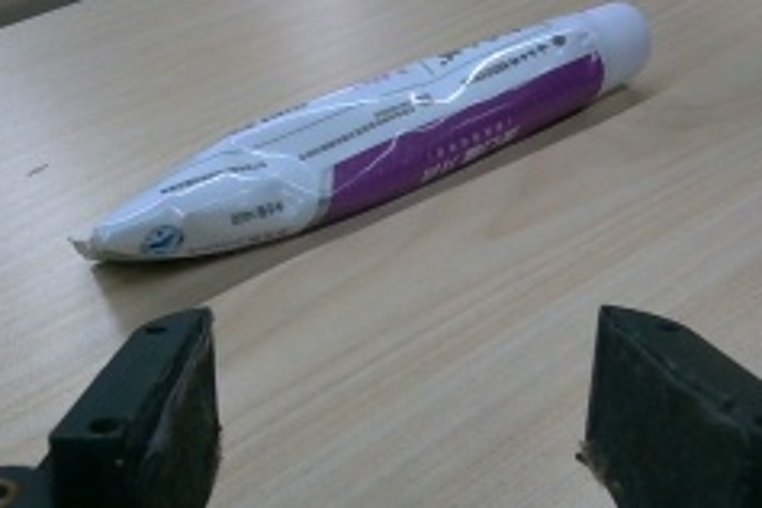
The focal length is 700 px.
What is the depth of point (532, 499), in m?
0.136
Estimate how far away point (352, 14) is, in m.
0.342
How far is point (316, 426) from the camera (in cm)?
15.7
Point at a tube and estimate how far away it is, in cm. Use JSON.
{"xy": [377, 136], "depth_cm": 20.6}
